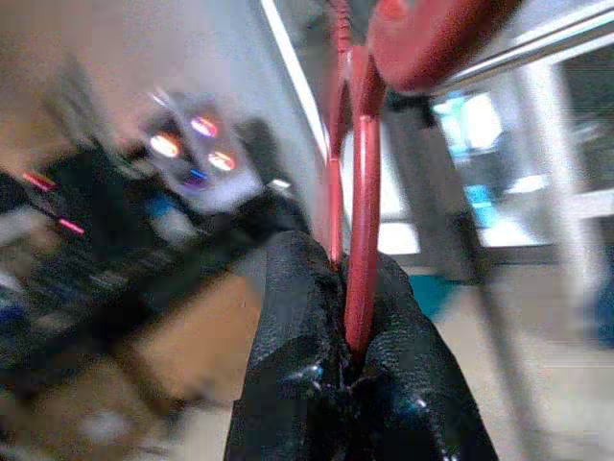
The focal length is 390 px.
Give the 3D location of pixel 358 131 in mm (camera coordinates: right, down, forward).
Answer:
(8, -16, 63)

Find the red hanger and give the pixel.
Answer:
(363,221)

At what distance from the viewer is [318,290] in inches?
2.65

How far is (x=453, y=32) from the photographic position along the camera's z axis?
0.058m

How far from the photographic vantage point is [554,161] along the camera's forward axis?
3.015ft

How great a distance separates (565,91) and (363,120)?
1008 millimetres

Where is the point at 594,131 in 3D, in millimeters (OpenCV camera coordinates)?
(643, -214, 870)

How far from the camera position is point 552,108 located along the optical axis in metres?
0.874

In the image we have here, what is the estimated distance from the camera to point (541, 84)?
0.867 metres

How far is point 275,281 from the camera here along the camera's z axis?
7.4cm

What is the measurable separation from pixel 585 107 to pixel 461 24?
1023 mm

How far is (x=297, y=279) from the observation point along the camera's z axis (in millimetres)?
71

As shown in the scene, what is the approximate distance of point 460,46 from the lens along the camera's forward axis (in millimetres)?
58

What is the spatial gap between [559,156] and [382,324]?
103.9cm

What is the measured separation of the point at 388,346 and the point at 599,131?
41.53 inches
